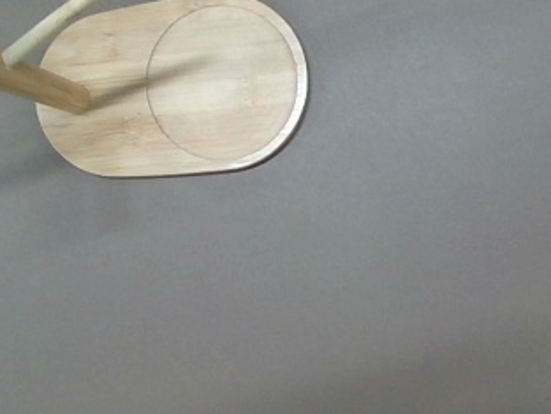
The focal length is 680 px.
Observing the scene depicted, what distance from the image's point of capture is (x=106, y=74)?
558 mm

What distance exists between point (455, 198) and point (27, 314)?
1.185 feet

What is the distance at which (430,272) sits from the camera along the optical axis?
1.713 ft

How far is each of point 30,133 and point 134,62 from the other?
105 mm

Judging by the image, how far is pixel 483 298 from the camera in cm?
51.5

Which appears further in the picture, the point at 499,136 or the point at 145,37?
the point at 145,37

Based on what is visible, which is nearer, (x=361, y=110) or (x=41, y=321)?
(x=361, y=110)

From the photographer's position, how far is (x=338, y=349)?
0.535 meters

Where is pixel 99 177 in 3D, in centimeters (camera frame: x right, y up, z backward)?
(-14.0, 2.3, -56.8)

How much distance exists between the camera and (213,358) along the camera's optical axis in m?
0.552

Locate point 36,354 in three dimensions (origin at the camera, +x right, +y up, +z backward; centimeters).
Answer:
(-19.8, -12.4, -57.8)

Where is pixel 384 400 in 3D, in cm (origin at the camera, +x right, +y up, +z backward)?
(8.7, -15.4, -52.8)

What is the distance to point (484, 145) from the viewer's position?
51.5cm

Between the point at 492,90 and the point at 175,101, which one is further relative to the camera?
the point at 175,101

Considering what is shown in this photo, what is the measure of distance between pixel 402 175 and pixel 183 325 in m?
0.212

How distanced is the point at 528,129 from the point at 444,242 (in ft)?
0.350

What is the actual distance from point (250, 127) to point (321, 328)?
0.546 feet

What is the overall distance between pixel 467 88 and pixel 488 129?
3.5 centimetres

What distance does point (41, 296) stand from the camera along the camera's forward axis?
0.577m

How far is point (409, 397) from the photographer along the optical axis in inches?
20.67

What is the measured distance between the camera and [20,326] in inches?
22.83
